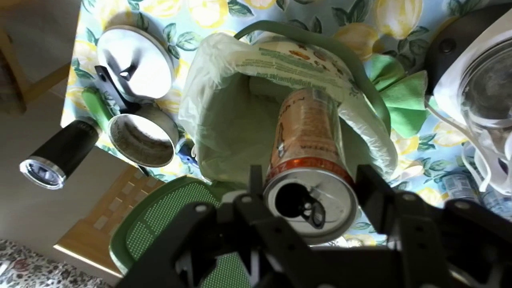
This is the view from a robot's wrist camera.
Q: What is the distance between the camera and the pan at pixel (143, 140)?
A: 0.765 m.
Q: please estimate depth for the dark tumbler at pixel (60, 153)
A: 0.672 m.
Q: How wide does the dark tumbler at pixel (60, 153) measure?
A: 0.090 m.
